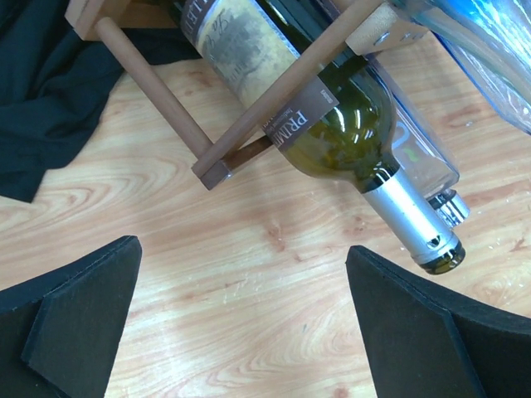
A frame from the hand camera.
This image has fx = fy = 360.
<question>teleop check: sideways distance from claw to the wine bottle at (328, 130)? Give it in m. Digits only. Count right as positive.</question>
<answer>0.046</answer>
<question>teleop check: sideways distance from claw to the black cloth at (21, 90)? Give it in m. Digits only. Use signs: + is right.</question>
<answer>-0.191</answer>
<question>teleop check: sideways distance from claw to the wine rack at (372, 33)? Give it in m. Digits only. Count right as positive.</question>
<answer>0.051</answer>
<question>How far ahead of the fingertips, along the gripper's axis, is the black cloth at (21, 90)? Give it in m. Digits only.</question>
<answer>0.180</answer>
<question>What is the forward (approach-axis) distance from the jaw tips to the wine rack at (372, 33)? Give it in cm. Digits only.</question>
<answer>6.2</answer>
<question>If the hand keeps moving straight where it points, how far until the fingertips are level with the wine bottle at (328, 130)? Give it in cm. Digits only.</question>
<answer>7.6</answer>
